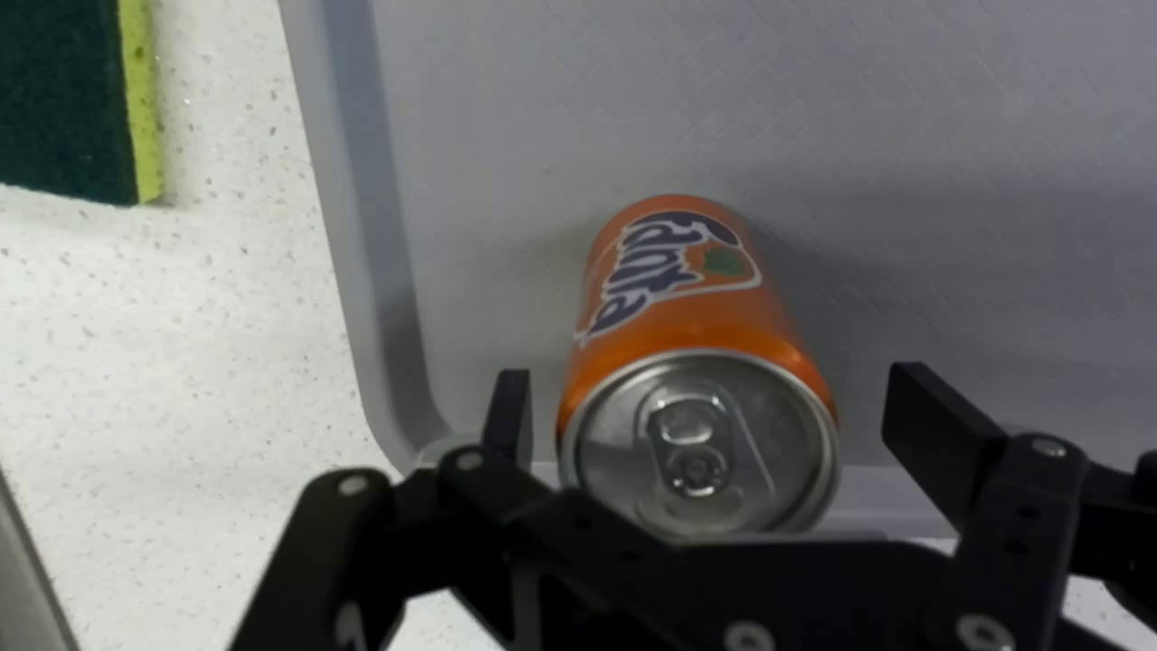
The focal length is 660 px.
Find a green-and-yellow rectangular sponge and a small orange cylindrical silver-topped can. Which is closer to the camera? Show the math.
Green-and-yellow rectangular sponge: pixel (67, 99), depth ~ 19.4 cm
Small orange cylindrical silver-topped can: pixel (694, 334), depth ~ 12.7 cm
Compare the depths: 12.7 < 19.4
Closer to the camera: small orange cylindrical silver-topped can
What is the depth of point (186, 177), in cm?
22.0
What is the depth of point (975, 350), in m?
0.226
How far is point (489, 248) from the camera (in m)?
0.221
